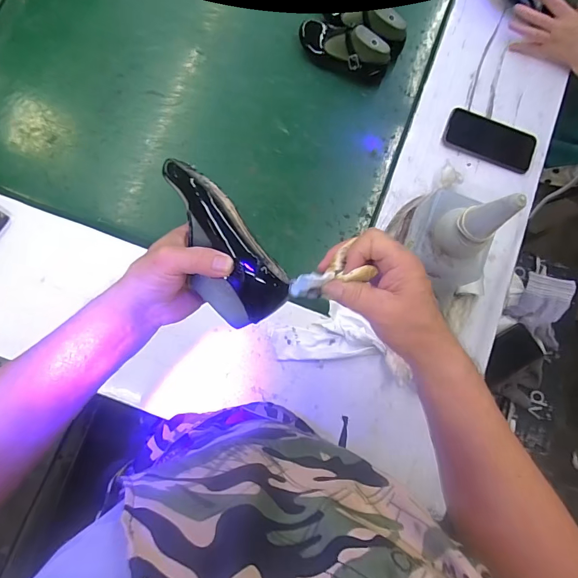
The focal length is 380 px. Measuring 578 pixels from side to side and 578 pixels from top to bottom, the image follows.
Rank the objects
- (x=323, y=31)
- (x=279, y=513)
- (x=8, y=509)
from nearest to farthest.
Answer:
(x=279, y=513), (x=323, y=31), (x=8, y=509)

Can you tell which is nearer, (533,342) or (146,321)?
(146,321)

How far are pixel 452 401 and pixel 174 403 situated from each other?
0.45 m

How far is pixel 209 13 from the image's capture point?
787mm

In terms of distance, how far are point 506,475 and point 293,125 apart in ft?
2.13

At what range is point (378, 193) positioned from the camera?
0.73m

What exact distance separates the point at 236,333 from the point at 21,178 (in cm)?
50.8

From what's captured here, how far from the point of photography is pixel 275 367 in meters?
0.63

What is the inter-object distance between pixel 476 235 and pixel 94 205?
652mm

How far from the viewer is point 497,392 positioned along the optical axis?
2.410 feet

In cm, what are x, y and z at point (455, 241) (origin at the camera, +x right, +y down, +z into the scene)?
(22.3, -6.4, 51.7)

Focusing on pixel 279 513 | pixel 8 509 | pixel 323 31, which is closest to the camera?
pixel 279 513

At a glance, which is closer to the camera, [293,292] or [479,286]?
[293,292]

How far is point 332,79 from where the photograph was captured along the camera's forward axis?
75.2 cm

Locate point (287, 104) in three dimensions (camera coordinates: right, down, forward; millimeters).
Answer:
(-4, -362, 753)

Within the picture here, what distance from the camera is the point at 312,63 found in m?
0.75

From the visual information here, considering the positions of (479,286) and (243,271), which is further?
(479,286)

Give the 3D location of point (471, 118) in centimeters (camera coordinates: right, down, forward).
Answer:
(33.4, -31.1, 70.2)

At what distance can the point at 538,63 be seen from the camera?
73.0 cm

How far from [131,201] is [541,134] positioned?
0.78m

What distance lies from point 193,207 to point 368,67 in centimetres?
55.2

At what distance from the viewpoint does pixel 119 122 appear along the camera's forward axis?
2.473 ft

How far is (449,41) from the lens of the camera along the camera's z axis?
731 millimetres
